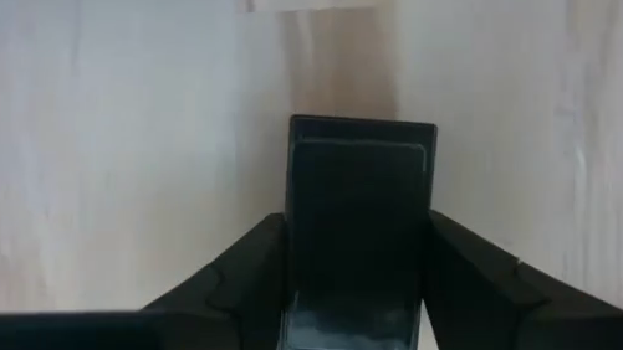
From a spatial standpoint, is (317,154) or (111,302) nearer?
(317,154)

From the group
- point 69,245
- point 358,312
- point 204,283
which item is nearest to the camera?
point 204,283

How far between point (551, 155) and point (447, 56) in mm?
37

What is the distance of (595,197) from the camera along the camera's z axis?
0.103 metres

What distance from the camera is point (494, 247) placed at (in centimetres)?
8.2

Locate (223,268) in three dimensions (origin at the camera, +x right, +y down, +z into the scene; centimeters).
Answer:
(-1.6, 1.7, 7.2)

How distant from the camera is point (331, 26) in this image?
0.328 ft

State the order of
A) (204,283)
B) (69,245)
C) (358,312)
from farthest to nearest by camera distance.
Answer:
1. (69,245)
2. (358,312)
3. (204,283)

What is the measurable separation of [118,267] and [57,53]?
58mm

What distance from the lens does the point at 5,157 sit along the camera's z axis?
106 mm

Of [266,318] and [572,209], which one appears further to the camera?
[572,209]

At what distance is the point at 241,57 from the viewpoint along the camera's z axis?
0.102 metres

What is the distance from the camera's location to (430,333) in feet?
0.360

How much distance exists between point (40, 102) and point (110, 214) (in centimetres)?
3.4

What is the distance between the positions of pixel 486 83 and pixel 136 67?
0.090 metres

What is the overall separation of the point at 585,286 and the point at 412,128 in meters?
0.068

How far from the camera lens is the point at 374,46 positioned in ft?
0.329

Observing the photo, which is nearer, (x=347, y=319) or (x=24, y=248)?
(x=347, y=319)

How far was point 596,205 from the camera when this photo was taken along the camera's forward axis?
104 millimetres

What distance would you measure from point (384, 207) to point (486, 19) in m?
0.056

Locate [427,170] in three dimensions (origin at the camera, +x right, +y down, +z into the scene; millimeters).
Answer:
(25, -1, 86)

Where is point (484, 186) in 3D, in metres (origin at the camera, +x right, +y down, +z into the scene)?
(0.045, 0.003, 0.104)

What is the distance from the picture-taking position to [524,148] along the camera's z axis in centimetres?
10.2
